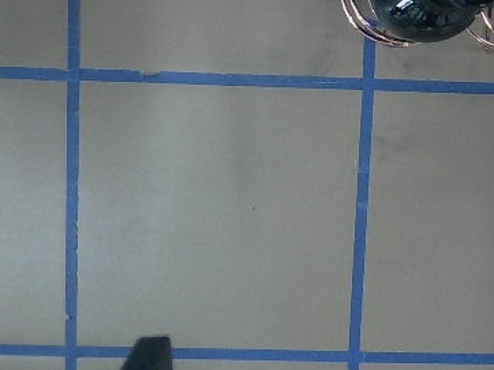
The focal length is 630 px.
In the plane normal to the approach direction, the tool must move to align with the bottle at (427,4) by 4.9 cm right and 10.0 cm up.
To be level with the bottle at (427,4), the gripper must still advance 19.4 cm.
